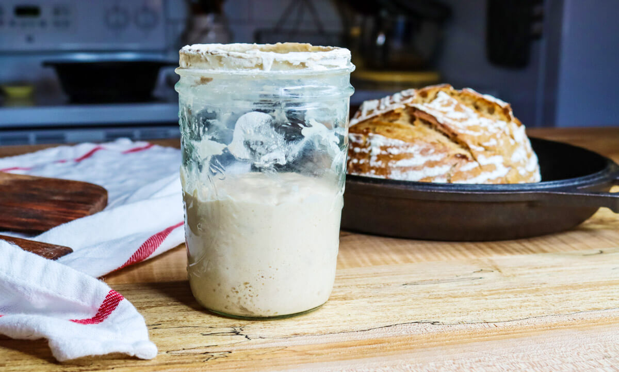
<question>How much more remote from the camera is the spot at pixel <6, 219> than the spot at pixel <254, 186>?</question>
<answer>0.117 metres</answer>
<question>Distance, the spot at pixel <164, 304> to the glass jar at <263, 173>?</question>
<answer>0.091 metres</answer>
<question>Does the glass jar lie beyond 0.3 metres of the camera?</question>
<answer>yep</answer>
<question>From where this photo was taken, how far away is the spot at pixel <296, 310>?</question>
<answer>0.466 metres</answer>
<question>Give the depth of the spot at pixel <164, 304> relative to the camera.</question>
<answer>0.480 metres</answer>
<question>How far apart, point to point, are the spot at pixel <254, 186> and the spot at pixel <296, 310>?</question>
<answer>0.068 metres</answer>
